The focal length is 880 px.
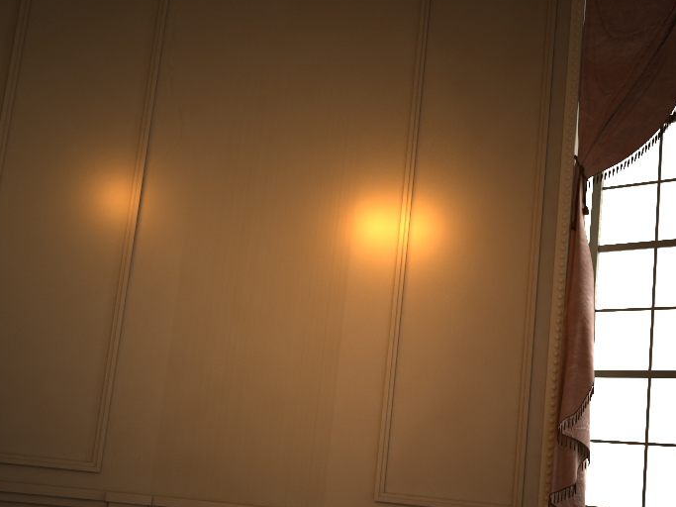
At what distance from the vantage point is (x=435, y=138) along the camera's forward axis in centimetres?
454

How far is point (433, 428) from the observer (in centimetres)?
413

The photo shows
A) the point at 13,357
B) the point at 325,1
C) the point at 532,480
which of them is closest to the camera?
the point at 532,480

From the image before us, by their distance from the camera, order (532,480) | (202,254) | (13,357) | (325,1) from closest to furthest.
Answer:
1. (532,480)
2. (13,357)
3. (202,254)
4. (325,1)

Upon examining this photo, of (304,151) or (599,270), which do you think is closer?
(599,270)

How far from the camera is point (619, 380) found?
4.08 metres

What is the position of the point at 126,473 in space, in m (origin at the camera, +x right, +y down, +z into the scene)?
(-1.03, 1.06, 4.18)

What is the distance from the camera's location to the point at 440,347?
423 centimetres

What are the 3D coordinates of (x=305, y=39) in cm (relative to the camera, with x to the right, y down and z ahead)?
(-17, -113, 479)

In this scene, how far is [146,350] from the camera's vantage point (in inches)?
171

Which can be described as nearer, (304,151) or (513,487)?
(513,487)

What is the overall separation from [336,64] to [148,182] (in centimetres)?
116

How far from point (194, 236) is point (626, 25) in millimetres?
2333

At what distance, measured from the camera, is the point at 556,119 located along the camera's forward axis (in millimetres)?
4345

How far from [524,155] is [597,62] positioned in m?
0.55

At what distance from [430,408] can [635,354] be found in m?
1.00

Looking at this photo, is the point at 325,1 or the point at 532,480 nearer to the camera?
the point at 532,480

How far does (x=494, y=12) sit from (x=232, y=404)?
7.87 feet

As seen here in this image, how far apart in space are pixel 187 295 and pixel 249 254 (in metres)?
0.38

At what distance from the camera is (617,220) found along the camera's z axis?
4.31 metres

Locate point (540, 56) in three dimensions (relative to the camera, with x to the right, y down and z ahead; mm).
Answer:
(1009, -969, 4470)

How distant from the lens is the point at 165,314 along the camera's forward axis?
173 inches

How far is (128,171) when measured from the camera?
4531 mm
